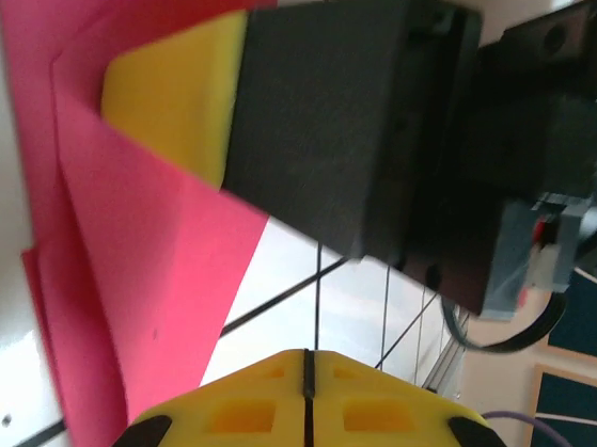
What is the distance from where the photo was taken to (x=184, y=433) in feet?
0.20

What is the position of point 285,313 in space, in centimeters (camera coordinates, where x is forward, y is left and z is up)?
(19.2, 0.6, -4.0)

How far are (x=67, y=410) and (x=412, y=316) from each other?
12.45 inches

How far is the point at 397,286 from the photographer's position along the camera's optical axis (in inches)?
12.90

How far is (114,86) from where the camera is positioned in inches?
3.82

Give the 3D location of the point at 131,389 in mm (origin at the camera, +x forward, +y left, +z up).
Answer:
(123, 48, -48)

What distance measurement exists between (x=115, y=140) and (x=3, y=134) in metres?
0.03

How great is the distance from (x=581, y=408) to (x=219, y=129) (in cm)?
71.7

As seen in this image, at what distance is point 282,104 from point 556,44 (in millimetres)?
57

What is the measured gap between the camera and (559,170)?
0.08 m

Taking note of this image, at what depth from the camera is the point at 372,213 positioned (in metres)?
0.10

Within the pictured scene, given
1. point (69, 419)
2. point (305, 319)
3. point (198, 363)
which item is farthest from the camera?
point (305, 319)

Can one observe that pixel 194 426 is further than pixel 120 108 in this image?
No

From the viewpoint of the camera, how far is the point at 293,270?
0.19m

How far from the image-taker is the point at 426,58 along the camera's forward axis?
99mm

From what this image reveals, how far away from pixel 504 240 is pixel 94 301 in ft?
0.32

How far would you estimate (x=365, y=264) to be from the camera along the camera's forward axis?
0.27 meters

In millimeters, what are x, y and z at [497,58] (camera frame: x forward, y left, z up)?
(100, -48, 40)

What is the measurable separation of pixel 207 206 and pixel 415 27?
0.08 meters

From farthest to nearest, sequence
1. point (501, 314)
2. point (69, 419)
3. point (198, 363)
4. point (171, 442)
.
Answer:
1. point (198, 363)
2. point (69, 419)
3. point (501, 314)
4. point (171, 442)

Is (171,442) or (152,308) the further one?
(152,308)

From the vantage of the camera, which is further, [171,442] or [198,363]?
[198,363]

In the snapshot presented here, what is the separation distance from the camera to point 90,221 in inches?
4.14
